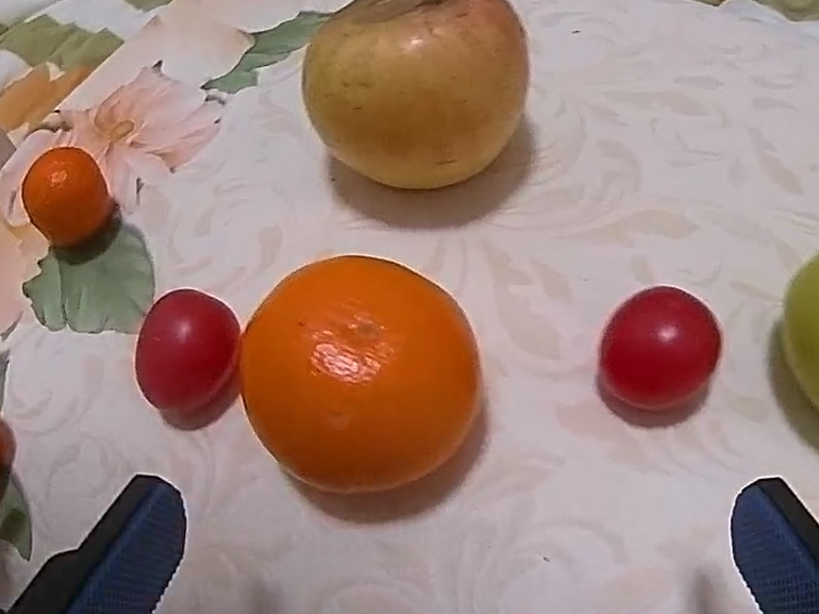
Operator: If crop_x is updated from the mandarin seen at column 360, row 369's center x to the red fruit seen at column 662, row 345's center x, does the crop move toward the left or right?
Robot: right
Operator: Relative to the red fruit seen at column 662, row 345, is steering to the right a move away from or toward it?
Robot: toward
